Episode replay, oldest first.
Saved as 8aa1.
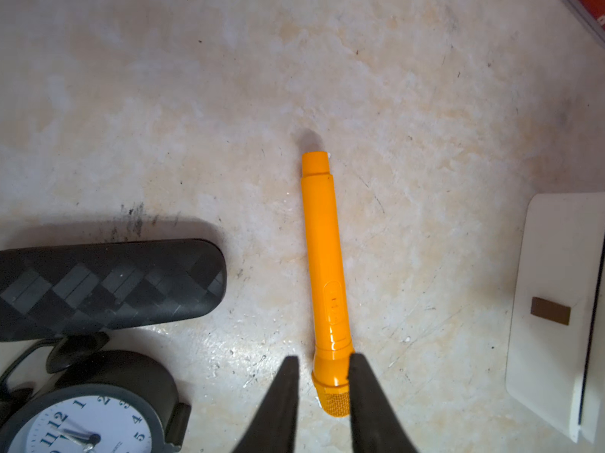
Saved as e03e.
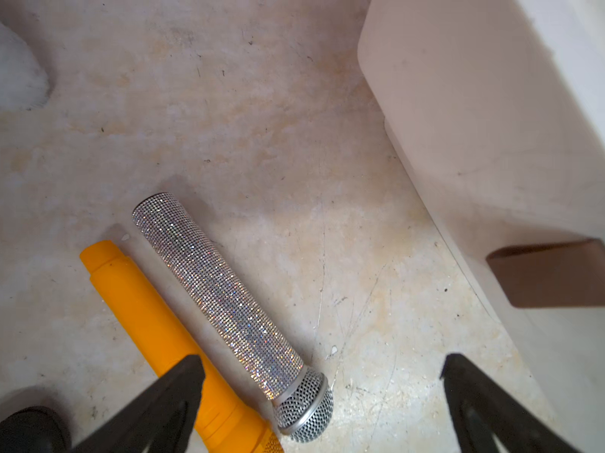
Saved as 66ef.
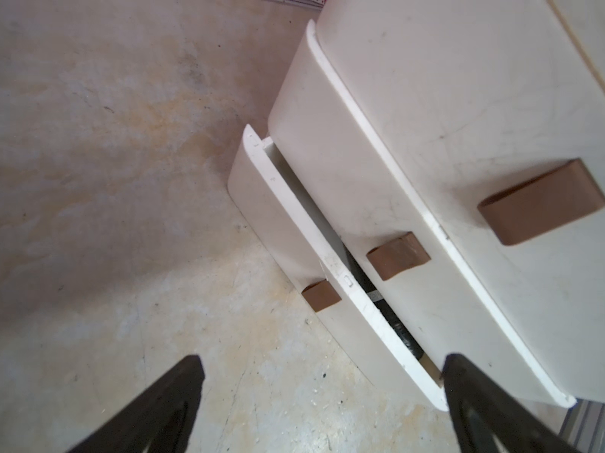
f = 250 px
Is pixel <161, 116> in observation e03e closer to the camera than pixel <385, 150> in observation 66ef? Nope
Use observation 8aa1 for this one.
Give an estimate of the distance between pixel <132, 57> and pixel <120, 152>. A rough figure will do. About 71 millimetres
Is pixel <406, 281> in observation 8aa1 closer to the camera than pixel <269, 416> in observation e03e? Nope
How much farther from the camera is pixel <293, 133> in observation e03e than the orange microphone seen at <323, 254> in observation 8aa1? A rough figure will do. 49 millimetres
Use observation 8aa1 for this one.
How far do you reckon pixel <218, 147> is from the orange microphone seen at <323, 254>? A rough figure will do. About 129 millimetres
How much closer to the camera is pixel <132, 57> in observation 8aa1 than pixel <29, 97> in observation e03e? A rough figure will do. 35 millimetres
